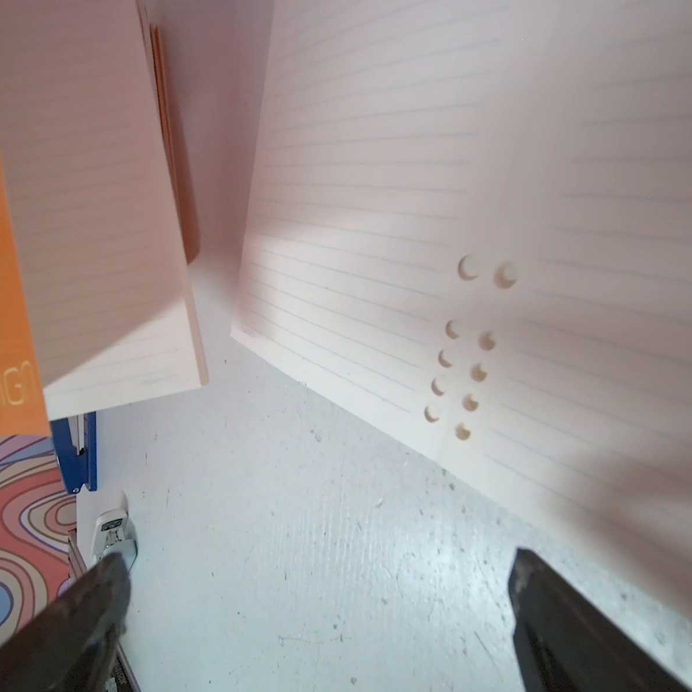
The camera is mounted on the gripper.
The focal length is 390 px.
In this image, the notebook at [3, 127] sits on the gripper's left.
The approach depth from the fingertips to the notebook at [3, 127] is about 128 mm.
